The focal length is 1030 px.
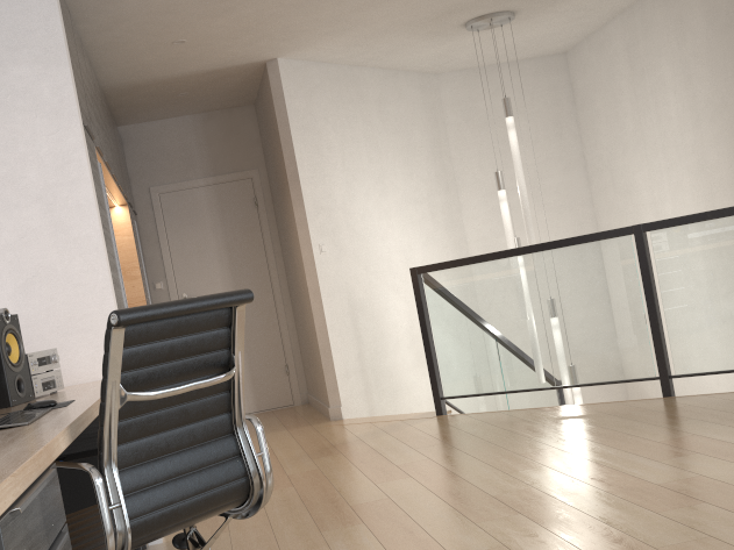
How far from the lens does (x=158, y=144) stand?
901 centimetres

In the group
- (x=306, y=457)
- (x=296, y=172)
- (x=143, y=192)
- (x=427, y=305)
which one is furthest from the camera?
(x=143, y=192)

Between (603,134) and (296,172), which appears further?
(603,134)

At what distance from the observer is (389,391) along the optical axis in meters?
8.09

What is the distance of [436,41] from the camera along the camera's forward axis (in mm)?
8113

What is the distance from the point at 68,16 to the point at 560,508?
3.26m

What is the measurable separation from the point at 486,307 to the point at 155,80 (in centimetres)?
298

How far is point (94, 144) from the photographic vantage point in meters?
5.22

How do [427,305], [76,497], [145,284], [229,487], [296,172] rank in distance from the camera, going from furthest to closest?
[145,284]
[296,172]
[427,305]
[76,497]
[229,487]

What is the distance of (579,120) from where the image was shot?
961cm

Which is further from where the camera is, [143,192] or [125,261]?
[143,192]

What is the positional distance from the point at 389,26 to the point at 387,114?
1.42 metres

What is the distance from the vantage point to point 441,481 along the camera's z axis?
4695 mm

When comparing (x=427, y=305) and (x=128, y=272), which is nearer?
(x=427, y=305)

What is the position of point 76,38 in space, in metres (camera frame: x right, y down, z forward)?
(-1.50, -1.22, 5.31)

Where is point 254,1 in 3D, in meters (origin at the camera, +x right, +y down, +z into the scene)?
(-0.66, -1.60, 6.10)

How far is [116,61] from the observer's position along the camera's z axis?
6.79m

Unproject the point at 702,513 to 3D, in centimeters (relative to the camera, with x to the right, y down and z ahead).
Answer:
(111, 79, 346)

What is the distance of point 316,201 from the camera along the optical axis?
772 cm

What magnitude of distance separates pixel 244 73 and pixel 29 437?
19.7 ft

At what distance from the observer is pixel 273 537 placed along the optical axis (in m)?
4.15

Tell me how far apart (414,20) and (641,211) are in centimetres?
268

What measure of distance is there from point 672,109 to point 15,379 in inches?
227
